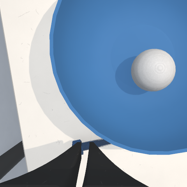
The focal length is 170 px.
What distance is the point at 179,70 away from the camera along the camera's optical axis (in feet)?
0.625

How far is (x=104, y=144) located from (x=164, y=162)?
0.256 feet

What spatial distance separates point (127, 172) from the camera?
0.661 feet

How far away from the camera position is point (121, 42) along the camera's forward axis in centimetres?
19.2

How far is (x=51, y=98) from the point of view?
0.659 ft

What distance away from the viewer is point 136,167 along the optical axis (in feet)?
0.660

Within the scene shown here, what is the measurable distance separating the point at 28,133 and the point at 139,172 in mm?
141

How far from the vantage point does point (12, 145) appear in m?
0.787

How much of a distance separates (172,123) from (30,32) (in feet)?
0.610

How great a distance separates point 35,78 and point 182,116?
16.7 centimetres

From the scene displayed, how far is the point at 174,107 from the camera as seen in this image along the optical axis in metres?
0.180

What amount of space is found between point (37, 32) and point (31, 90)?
6.9cm

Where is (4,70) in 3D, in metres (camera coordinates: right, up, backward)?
(-0.426, 0.110, -0.811)

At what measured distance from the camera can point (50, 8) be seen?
0.197 meters

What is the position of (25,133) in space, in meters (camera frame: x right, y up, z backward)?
(-0.081, -0.048, -0.203)

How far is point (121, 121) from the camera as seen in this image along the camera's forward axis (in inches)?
6.75

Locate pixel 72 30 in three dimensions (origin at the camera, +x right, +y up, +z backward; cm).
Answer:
(-2.0, 6.1, -16.4)
